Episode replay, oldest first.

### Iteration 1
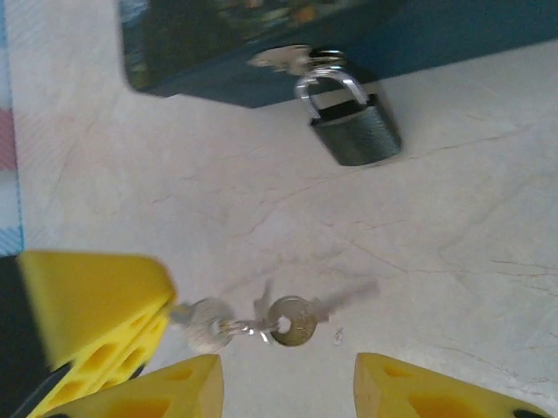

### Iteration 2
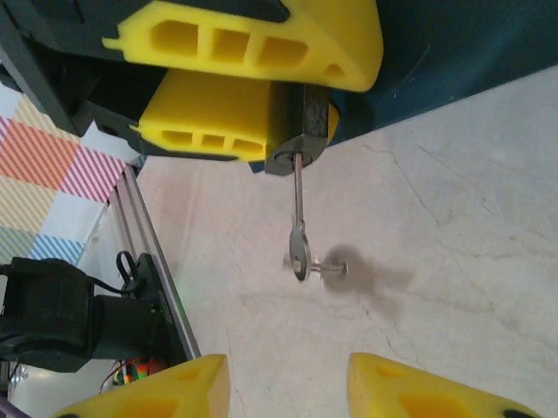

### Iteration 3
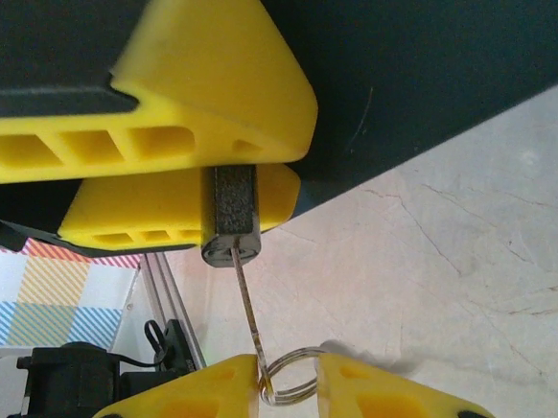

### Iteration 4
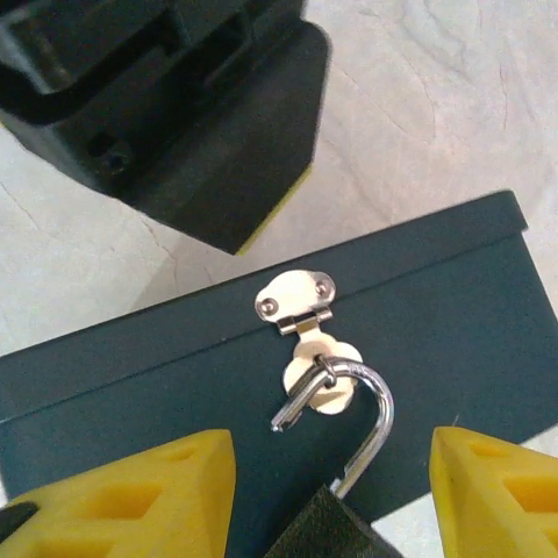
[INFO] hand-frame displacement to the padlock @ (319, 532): 3 millimetres left, 30 millimetres down and 3 millimetres forward.
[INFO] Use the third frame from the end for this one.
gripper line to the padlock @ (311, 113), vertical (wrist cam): 57 millimetres up.
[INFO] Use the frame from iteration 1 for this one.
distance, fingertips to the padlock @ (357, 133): 103 millimetres.
